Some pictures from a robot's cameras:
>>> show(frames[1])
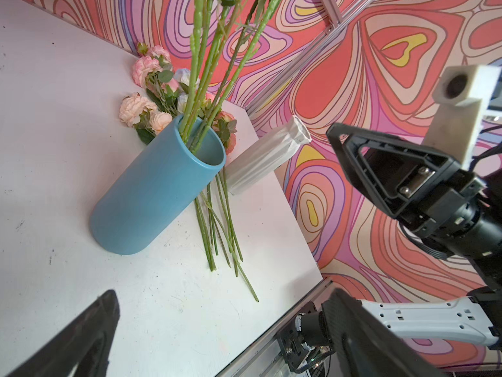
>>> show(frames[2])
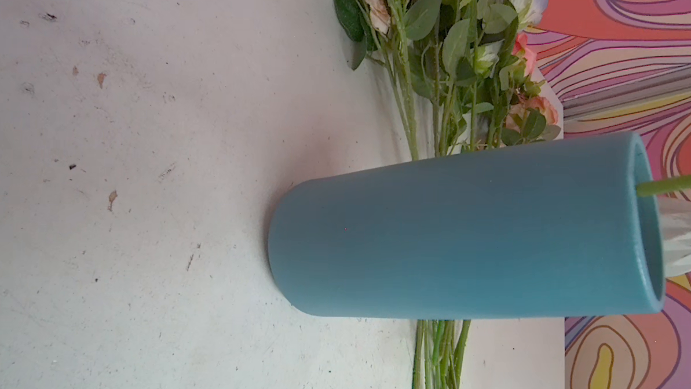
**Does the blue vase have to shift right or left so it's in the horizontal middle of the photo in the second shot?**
left

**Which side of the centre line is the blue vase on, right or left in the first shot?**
left

